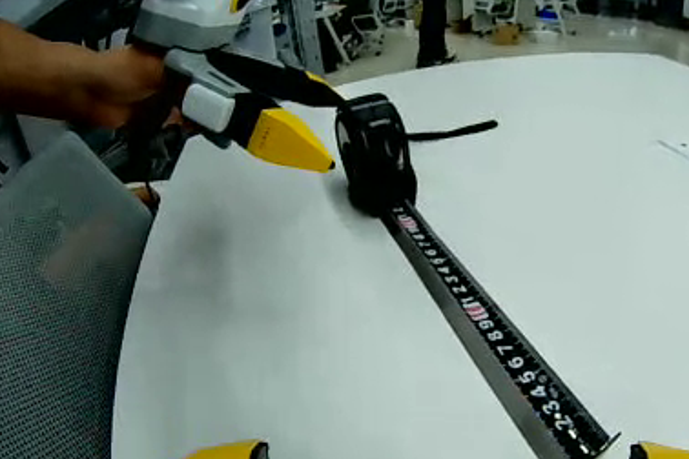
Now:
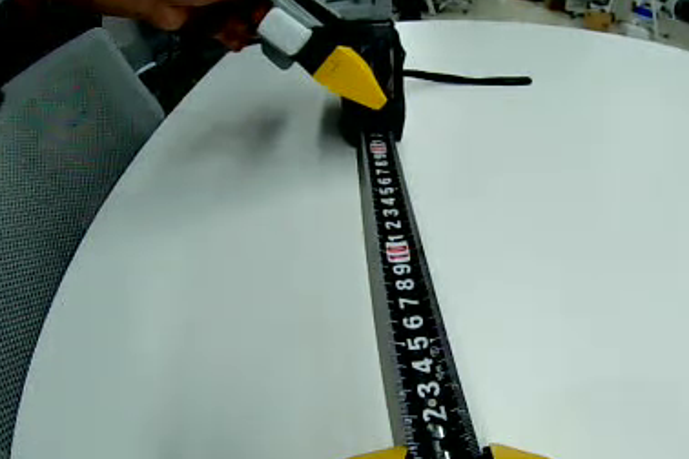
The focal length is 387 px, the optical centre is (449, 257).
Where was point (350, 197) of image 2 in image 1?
[390, 266]
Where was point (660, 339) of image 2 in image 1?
[674, 316]
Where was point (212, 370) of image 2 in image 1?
[334, 449]
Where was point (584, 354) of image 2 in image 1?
[626, 343]
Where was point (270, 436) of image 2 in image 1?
out of view
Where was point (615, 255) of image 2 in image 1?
[619, 262]
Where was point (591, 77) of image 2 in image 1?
[540, 105]
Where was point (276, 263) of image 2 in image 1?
[350, 339]
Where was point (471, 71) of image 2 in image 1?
[442, 125]
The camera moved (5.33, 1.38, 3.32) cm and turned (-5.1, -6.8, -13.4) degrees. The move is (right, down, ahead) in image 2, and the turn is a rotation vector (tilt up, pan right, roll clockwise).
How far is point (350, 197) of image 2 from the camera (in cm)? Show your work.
Match in image 1: (390, 266)
Lens distortion: small
With the camera's turn undone = (390, 266) rotated by (5.1, 6.8, 13.4) degrees = (439, 223)
Disparity in x = 439 - 350 = 89 px
Pixels from centre = 439 - 449 = -10 px
Depth = (focal length · move right - pixels from centre · move ahead) / disparity = (387 · 5.33 - (-10) · 3.32) / 89 = (2062.71 - (-33.2)) / 89 = 2095.91 / 89 = 23.5 cm
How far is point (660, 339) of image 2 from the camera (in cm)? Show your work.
Match in image 1: (674, 316)
Lens distortion: too large to triangulate
Depth by eye ≈ 16.7 cm
